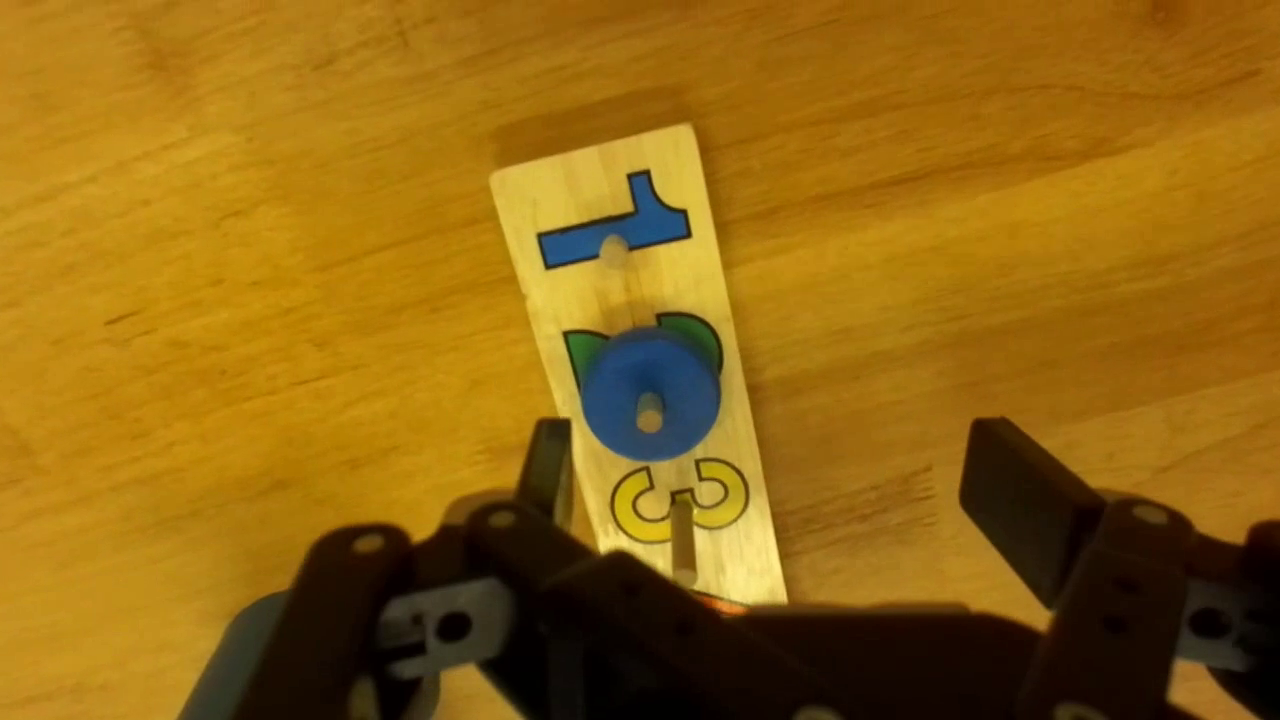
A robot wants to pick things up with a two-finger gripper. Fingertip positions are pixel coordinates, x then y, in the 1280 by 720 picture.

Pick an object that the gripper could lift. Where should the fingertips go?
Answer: [[545, 389], [759, 391]]

